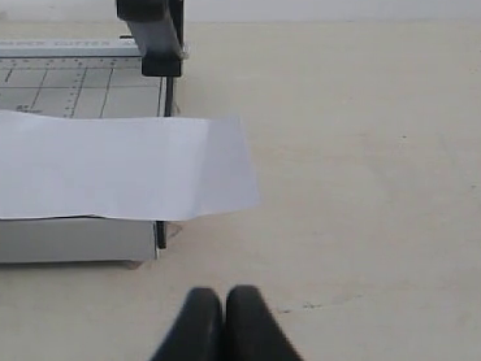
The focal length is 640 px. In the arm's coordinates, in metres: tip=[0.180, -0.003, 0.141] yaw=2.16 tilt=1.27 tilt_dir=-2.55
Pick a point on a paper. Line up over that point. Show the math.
Paper: pixel (31, 165)
Going straight down, the gripper lands: below the picture
Offset right in the picture ~ -0.119 m
Offset up in the picture ~ 0.242 m
Picture right, in the arm's axes = (cos(yaw), sin(yaw)) = (cos(2.16), sin(2.16)) = (-0.556, 0.831)
Picture up, in the arm's axes = (-sin(yaw), cos(yaw)) = (-0.831, -0.556)
Move = offset right * picture right + offset up * picture up = -0.119 * (-0.556, 0.831) + 0.242 * (-0.831, -0.556) = (-0.135, -0.233) m
Goal = tip + move = (0.180, -0.003) + (-0.135, -0.233) = (0.045, -0.236) m
Length of the move = sqrt((-0.135)**2 + (-0.233)**2) = 0.269 m
Lined up before the move (within 0.02 m)? 0.269 >= 0.02, so no
